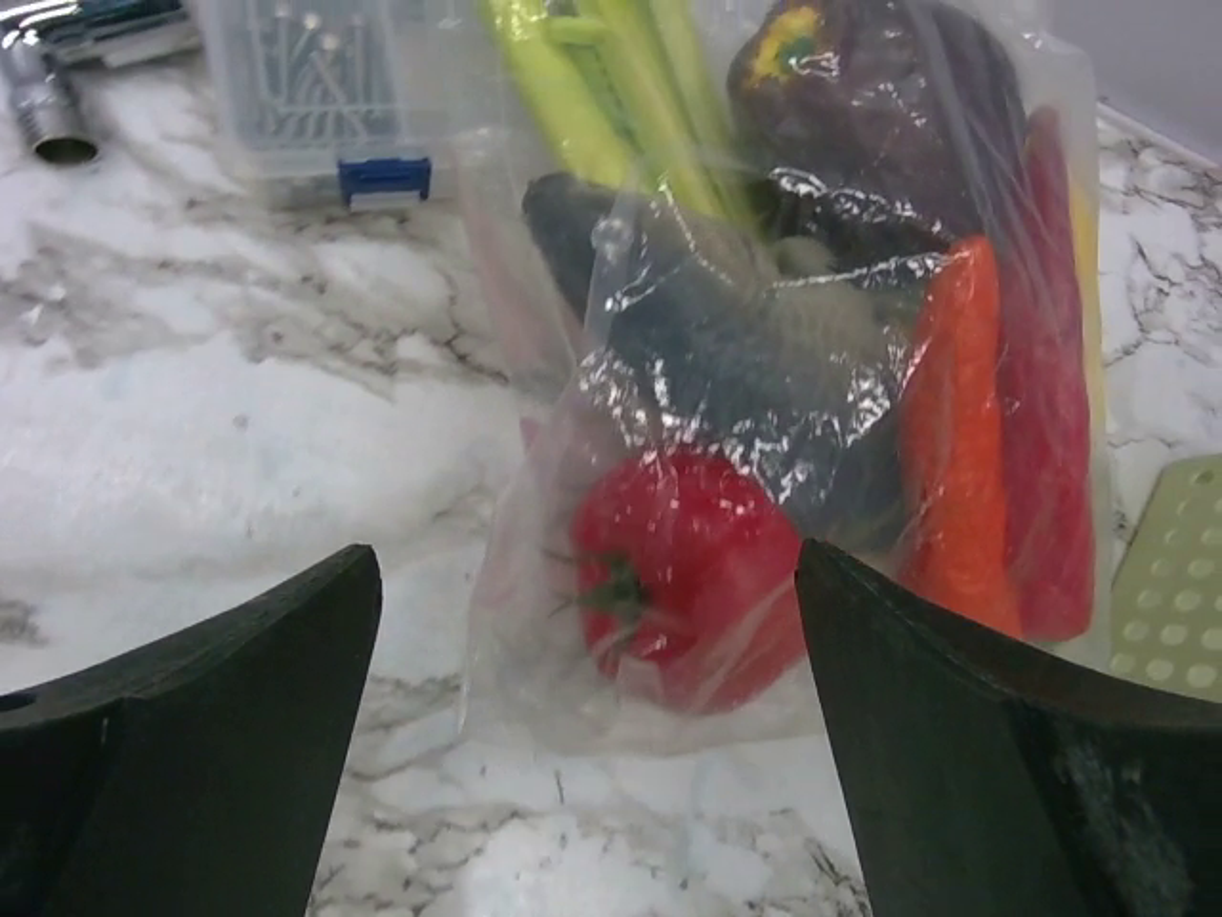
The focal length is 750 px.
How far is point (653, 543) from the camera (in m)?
0.197
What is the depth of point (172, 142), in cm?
23.7
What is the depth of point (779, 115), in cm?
18.5
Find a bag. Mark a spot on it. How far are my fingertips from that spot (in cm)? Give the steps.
Where the fingertips would meet: pixel (585, 562), depth: about 14.9 cm
Bag: pixel (787, 237), depth: about 18.5 cm
Forward = object depth - fingertip depth = 18.5 - 14.9 = 3.6 cm
Right of the fingertips: about 4.9 cm
Down from the fingertips: about -7.5 cm
Total distance = sqrt(forward^2 + right^2 + down^2) = sqrt(3.6^2 + 4.9^2 + (-7.5)^2) = 9.7 cm
